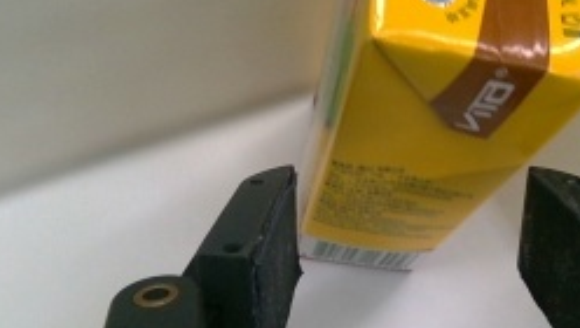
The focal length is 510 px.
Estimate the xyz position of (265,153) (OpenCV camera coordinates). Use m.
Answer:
(-0.008, -0.004, 0.185)

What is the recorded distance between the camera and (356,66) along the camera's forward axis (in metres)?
0.084

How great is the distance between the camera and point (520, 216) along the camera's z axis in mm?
181

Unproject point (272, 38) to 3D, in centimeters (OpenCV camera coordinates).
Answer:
(-0.5, -4.0, 16.8)

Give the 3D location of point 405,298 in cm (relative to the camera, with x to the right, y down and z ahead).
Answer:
(4.0, 4.6, 16.8)

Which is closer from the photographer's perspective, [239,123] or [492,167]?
[492,167]

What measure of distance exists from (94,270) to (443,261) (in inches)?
4.51

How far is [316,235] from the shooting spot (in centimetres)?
14.9

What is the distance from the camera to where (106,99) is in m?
0.160

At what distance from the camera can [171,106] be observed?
17.4 centimetres

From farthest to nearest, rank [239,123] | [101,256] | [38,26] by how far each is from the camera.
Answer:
[239,123] → [101,256] → [38,26]

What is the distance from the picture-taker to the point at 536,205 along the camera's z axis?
9.1 centimetres

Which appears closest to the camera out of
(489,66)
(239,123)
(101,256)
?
(489,66)

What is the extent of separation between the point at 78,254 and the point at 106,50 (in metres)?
0.063

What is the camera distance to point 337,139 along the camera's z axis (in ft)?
0.338

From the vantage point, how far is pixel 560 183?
8.7 centimetres

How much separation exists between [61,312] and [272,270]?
10.0cm

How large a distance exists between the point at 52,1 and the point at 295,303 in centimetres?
10.6

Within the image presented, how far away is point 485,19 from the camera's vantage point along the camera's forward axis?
7.9 cm

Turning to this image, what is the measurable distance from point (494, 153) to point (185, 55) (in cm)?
9.8

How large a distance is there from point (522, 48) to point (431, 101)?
0.057ft

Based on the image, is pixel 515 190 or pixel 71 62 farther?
pixel 515 190

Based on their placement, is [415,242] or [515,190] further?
[515,190]
